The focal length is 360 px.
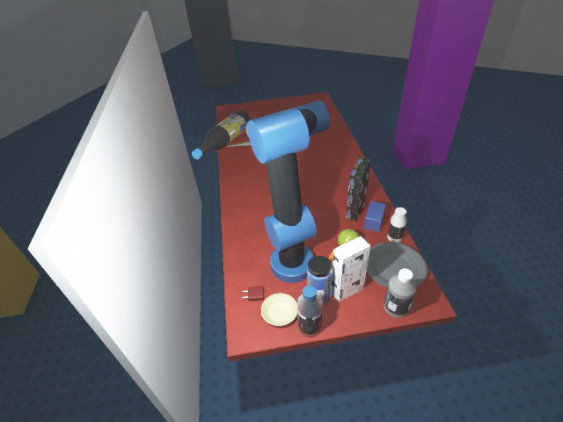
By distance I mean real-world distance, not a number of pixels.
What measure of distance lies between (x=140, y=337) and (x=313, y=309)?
16.54 inches

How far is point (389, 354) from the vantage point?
1454 mm

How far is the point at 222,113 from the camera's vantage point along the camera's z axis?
5.698 feet

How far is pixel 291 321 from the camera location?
2.884ft

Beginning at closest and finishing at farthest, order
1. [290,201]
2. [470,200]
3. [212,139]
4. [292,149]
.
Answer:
[292,149] → [290,201] → [212,139] → [470,200]

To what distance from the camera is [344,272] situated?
0.857 metres

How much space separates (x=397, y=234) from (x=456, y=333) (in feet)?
2.436

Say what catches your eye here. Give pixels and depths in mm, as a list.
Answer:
- box (375,216): 1094 mm
- bottle (310,312): 799 mm
- plug (255,293): 956 mm

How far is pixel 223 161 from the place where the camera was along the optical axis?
1.442 meters

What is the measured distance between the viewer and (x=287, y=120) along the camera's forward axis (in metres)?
0.740

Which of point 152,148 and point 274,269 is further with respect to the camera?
point 152,148

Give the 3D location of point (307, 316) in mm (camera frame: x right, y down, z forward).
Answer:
(58, 235, 807)

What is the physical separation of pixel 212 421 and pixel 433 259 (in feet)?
4.026

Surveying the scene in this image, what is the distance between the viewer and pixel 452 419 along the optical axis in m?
1.270

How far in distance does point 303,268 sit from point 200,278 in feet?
3.051

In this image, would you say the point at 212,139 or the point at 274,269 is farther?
the point at 212,139

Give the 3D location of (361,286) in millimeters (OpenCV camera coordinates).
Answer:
(208, 197, 945)

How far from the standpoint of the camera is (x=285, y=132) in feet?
2.411
